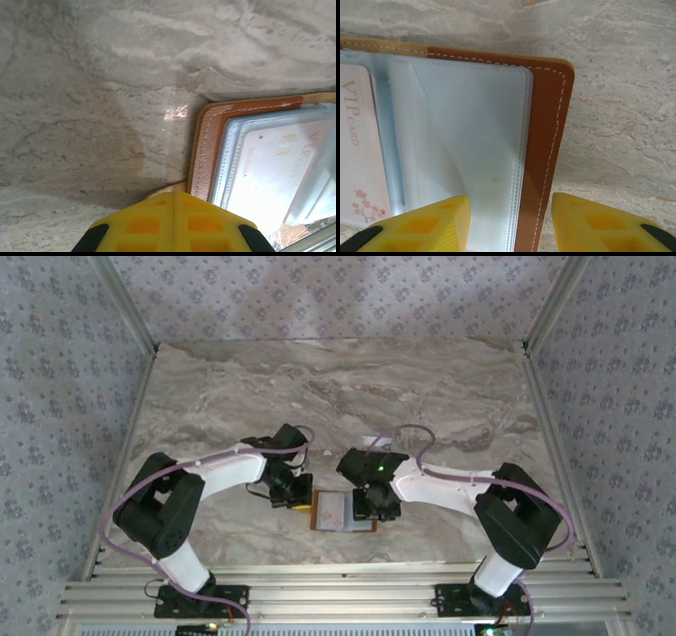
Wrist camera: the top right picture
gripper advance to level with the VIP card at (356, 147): 1.5cm
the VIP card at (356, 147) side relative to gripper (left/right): left
